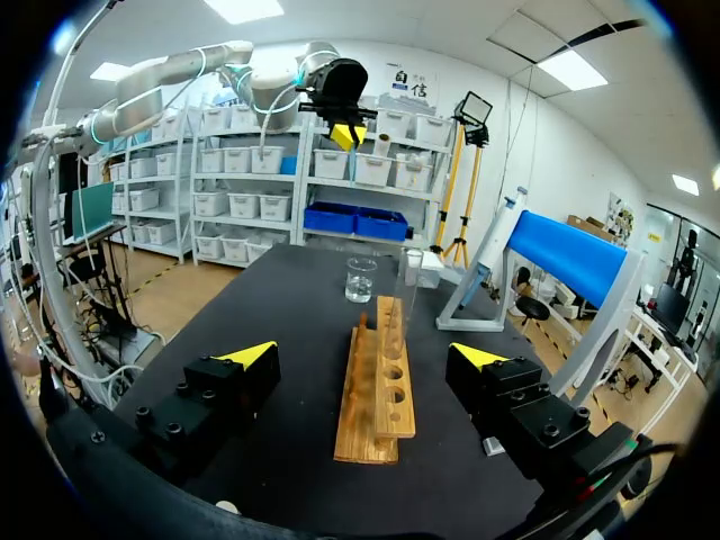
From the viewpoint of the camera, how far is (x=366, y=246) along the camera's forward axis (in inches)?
90.43

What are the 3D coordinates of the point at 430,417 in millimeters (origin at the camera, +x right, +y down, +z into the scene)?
(85, 202, 255)

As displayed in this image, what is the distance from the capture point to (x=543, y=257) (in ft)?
0.82

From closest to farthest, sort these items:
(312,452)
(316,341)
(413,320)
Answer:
(312,452) → (316,341) → (413,320)

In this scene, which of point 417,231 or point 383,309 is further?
point 417,231

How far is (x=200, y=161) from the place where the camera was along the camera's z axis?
1907 millimetres

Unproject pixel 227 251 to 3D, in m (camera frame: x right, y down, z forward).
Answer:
(-1.314, -0.117, 2.007)

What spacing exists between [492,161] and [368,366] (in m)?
2.62

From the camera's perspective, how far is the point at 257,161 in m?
1.71

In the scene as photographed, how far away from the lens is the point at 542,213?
2.33 metres

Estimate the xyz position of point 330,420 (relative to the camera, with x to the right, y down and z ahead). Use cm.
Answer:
(-4.2, 19.0, 24.1)

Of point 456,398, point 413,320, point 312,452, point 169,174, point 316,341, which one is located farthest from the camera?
point 169,174

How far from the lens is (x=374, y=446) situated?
7.89 inches

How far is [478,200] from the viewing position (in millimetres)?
2308

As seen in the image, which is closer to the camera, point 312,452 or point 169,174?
point 312,452

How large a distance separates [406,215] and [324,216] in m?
0.95

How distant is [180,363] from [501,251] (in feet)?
1.75

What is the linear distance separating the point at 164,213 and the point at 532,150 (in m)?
4.36

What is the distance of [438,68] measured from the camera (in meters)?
1.81

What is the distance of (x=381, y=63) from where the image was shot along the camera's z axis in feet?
5.97

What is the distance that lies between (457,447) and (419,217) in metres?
2.38

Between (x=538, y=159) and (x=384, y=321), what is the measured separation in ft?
10.03

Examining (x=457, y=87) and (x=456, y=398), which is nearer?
(x=456, y=398)
